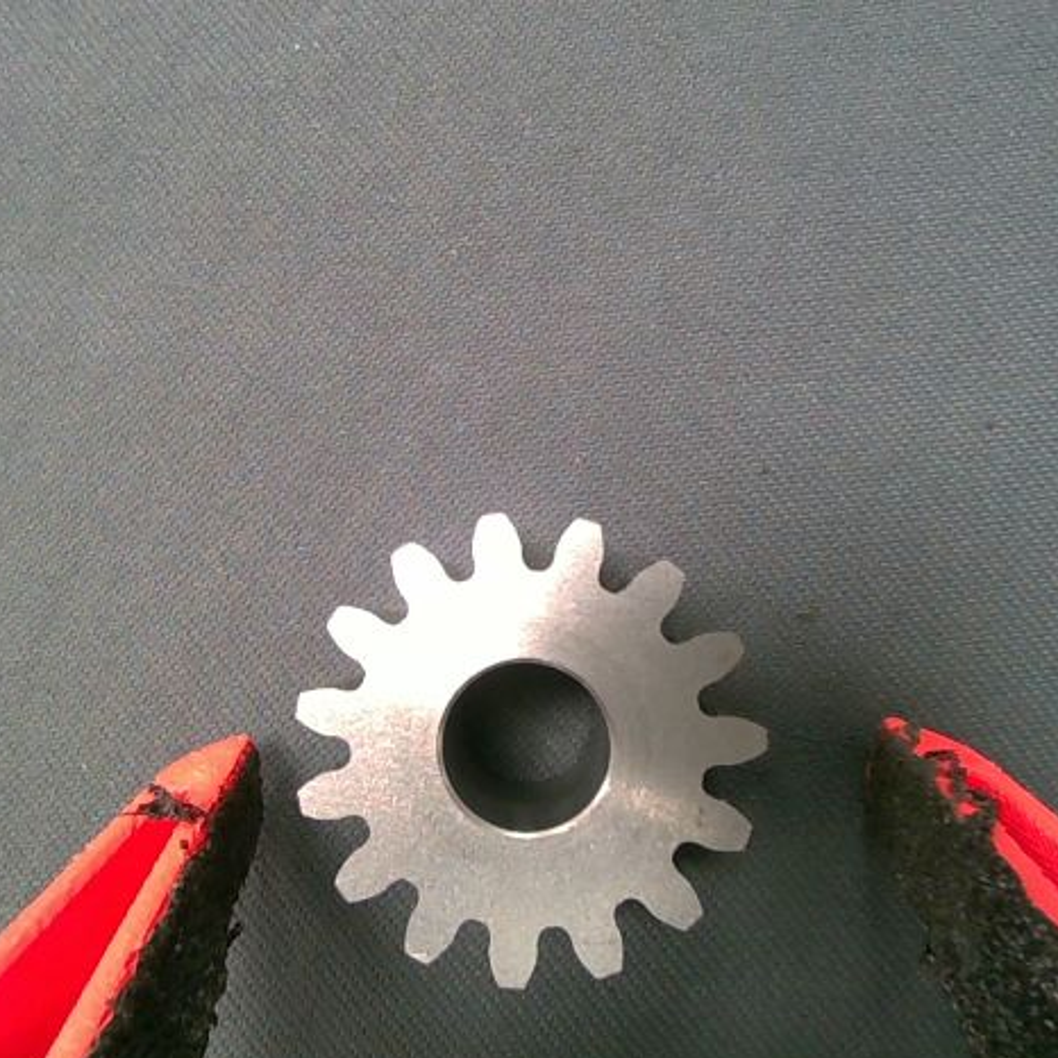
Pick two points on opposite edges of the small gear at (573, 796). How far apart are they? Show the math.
True span ≈ 3.7 cm
Opposite edges: (400, 622), (695, 918)
Span in pixels = sqrt((695 - 400)^2 + (918 - 622)^2) = 418 px
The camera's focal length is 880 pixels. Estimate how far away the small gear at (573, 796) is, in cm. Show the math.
Depth = focal length * true span / span in pixels = 880 * 3.7 / 418 = 7.8 cm
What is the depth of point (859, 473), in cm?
10.2
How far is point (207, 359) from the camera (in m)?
0.106
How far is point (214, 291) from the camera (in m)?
0.107
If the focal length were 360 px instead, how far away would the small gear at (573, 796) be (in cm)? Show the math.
Depth = focal length * true span / span in pixels = 360 * 3.7 / 418 = 3.2 cm
